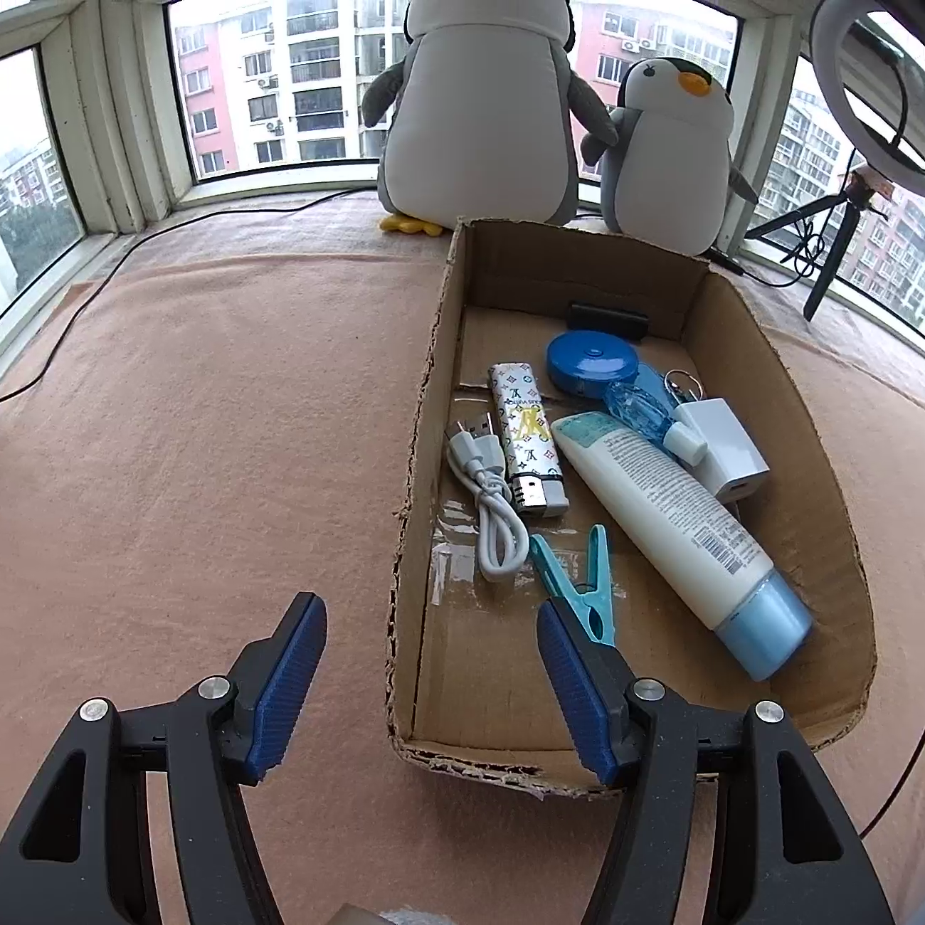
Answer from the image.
With y measured upward from the image's bottom edge, which of the patterned lighter or the teal clothespin comes first when sorting by y descending? Answer in JSON. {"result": "the patterned lighter"}
Once the photo is flipped left to right, which side of the frame holds the pink cloth at (x=181, y=427), right or left? Answer in JSON. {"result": "right"}
